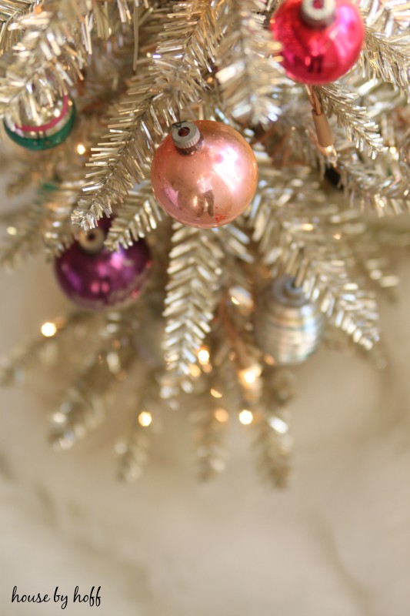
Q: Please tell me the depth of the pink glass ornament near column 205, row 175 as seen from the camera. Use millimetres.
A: Approximately 416 millimetres
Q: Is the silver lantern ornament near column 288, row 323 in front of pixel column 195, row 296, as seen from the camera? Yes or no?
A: No
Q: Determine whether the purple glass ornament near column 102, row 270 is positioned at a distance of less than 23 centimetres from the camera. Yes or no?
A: No
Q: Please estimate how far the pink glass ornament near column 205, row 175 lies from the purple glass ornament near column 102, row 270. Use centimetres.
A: Approximately 17.3 centimetres
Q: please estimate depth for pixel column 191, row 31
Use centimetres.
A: Approximately 42.2 centimetres
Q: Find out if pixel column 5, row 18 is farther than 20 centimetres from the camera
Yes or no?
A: Yes
